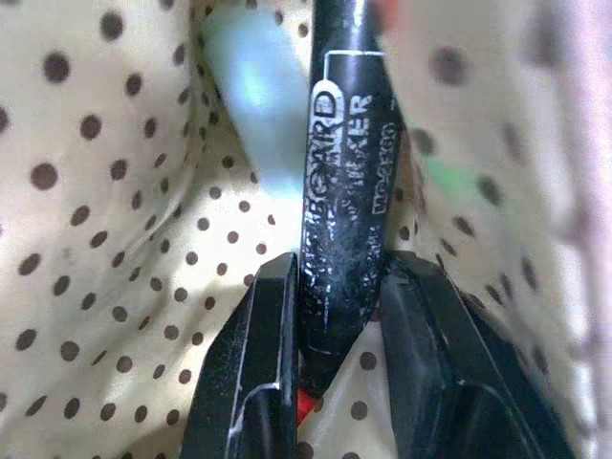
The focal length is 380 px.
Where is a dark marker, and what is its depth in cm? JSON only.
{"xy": [346, 190], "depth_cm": 7.6}
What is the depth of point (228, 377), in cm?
6.2
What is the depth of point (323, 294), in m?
0.09
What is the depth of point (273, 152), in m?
0.11
